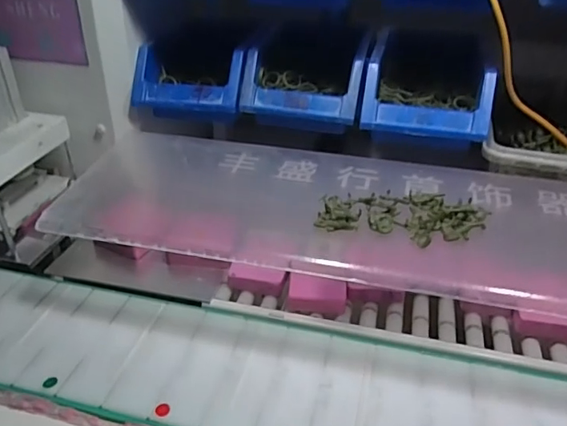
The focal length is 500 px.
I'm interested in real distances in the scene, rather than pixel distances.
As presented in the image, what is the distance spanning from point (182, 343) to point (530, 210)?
0.313 meters

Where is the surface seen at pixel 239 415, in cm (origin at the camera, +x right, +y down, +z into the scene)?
(-3.2, 14.6, 36.6)

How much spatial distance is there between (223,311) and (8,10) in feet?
1.277

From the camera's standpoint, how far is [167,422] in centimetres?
36.2

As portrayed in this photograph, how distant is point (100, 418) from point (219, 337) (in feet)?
0.356

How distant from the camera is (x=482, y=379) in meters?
0.394

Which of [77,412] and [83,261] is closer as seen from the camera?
[77,412]

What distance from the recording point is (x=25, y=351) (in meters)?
0.410

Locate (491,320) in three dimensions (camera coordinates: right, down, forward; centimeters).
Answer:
(19.0, 9.9, 46.2)

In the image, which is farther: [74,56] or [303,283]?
[74,56]

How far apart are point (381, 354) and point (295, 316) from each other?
3.40 inches

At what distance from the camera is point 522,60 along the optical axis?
1.969ft

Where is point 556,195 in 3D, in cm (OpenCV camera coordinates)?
(23.9, -1.5, 44.1)

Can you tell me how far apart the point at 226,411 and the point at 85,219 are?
0.639ft

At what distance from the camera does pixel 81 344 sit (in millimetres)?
418

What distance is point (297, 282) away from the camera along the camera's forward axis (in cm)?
46.4

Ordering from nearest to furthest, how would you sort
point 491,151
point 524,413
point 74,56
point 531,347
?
1. point 524,413
2. point 531,347
3. point 491,151
4. point 74,56

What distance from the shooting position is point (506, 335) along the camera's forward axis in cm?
44.6

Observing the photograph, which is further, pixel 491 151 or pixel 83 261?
pixel 83 261

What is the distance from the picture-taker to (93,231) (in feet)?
1.343

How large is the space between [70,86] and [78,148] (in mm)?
71

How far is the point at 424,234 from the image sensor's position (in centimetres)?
38.5

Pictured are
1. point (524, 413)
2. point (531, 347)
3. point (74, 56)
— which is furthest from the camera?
point (74, 56)
